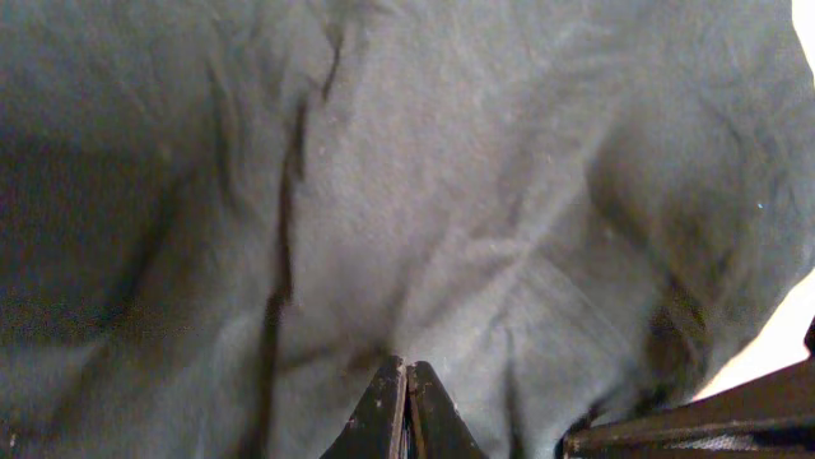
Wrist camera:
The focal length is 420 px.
Question: With a tolerance of 2 cm, is the gripper pointed at the black cloth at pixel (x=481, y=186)? (yes/no)
Answer: No

Question: How deep is the black cloth relative to the fingertips, in the gripper's pointing direction?
Answer: 6.9 cm or so.

